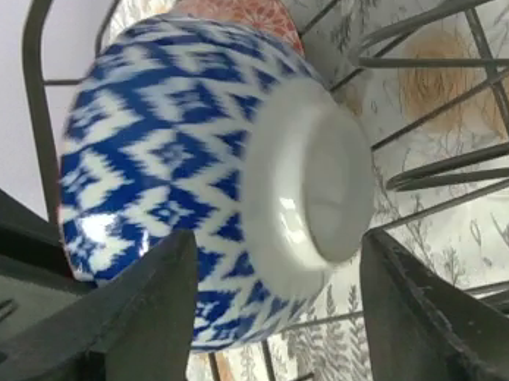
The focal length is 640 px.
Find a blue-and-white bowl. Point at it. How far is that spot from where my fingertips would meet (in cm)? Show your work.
Where the fingertips would meet: pixel (278, 239), depth ≈ 14.9 cm
Blue-and-white bowl: pixel (169, 156), depth ≈ 15.2 cm
Forward = object depth − fingertip depth = 15.2 − 14.9 = 0.3 cm
Right of the fingertips ≈ -2.6 cm
Down from the fingertips ≈ -1.9 cm
Straight-line distance = √(forward² + right² + down²) = √(0.3² + (-2.6)² + (-1.9)²) = 3.2 cm
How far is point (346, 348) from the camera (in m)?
0.313
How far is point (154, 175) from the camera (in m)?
0.153
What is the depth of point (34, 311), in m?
0.181
